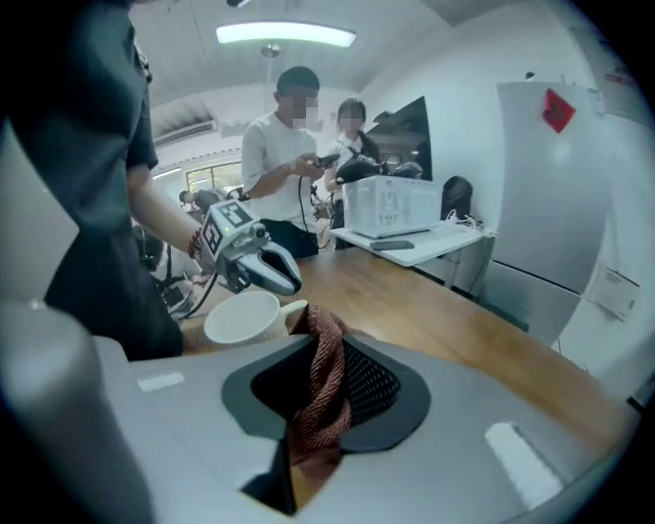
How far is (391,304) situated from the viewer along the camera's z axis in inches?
11.88

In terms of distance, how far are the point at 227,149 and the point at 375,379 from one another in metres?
5.034

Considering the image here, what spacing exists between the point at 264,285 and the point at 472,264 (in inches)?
59.34

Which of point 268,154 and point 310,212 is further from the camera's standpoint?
point 310,212

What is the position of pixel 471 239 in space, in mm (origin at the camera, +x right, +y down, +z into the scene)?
(677, -94, 583)

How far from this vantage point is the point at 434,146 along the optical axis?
1.103 meters

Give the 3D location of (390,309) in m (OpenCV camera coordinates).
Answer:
(0.122, 0.100, 0.289)

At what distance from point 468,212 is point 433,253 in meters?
0.782

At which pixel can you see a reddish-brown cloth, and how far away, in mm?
(322, 384), 79 mm

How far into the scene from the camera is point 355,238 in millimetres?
699

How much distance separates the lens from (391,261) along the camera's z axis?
495mm

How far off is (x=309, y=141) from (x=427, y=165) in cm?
87.0

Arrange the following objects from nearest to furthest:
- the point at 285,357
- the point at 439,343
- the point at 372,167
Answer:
the point at 285,357 → the point at 439,343 → the point at 372,167

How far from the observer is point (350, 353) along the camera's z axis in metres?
0.084

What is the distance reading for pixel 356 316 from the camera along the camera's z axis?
0.921 feet

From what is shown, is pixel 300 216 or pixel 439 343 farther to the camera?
pixel 300 216

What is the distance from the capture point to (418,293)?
1.070 feet

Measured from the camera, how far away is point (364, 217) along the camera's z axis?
664mm
